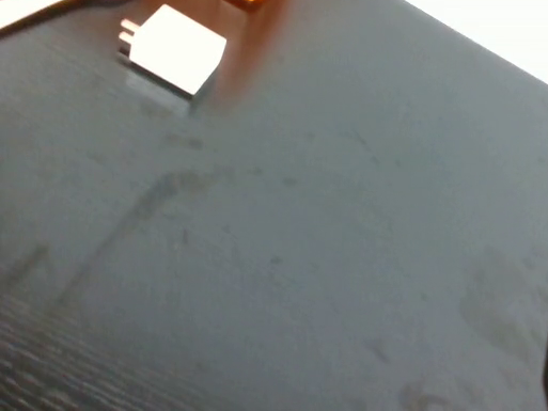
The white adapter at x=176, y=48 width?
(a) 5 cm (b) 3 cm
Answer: a
